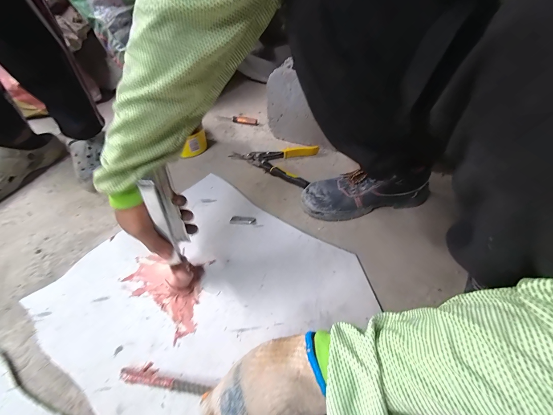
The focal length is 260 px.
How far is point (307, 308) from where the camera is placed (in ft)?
1.342

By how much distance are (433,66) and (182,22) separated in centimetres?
24.6

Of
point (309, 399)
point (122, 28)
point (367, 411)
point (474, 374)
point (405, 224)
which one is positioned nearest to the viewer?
point (474, 374)

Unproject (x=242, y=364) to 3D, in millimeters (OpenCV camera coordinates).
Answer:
(-34, 160, 267)

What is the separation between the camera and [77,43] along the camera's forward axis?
2.996 ft

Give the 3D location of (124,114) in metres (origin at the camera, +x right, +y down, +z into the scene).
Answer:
(-0.165, -0.101, 0.284)

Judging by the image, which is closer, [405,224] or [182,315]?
[182,315]

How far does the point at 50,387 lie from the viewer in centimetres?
34.0

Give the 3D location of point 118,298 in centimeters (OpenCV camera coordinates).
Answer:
(-25.5, 14.6, 42.2)

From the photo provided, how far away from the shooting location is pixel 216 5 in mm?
252

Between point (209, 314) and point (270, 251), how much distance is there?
15.1 cm

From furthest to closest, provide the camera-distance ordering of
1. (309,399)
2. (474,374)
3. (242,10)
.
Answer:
(242,10) > (309,399) > (474,374)

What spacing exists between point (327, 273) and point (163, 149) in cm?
32.2

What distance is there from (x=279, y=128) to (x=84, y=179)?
50.5 centimetres

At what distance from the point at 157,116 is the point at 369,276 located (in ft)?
1.316

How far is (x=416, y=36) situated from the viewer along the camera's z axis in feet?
0.818

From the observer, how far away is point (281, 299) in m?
0.422

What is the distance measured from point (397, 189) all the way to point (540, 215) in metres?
0.325

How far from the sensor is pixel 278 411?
23.5cm

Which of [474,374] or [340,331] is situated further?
[340,331]

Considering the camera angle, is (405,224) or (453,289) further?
(405,224)

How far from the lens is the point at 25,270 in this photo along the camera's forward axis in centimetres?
47.1

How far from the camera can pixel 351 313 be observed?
1.306 feet
